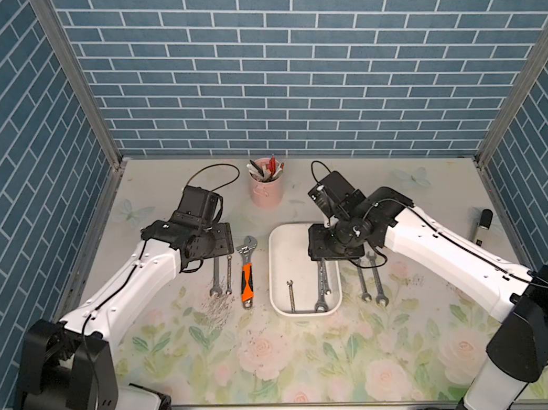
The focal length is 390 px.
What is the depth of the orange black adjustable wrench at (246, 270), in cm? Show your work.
Edge pixels: (244, 305), (248, 235)
Actual size ~ 18.6 cm
Size in the image = sqrt((248 - 244)**2 + (305 - 235)**2) = 70 px
Depth = focal length * actual size / size in the image = 390 * 18.6 / 70 = 103.6 cm
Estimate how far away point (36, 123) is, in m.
0.877
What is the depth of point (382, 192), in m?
0.594
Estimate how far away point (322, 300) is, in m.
0.931
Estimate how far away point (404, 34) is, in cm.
94.9
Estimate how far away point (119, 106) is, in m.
1.108
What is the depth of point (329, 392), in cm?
80.1
